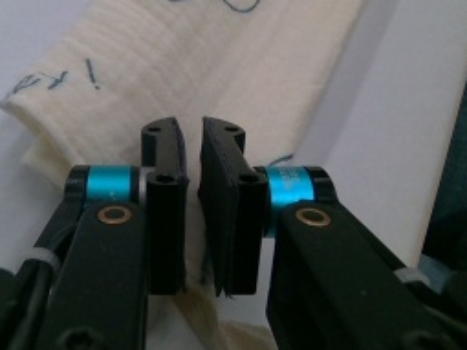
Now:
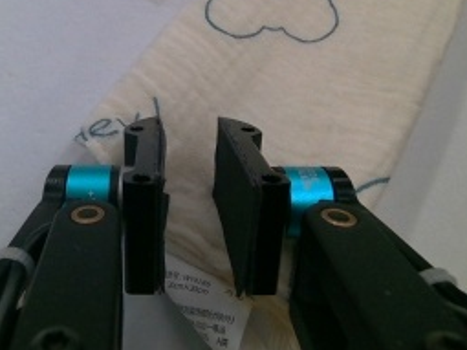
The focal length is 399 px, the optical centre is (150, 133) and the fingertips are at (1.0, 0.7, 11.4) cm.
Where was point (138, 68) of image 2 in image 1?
[70, 36]
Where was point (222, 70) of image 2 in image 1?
[160, 32]
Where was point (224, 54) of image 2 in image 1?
[160, 17]
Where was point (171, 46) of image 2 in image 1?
[104, 14]
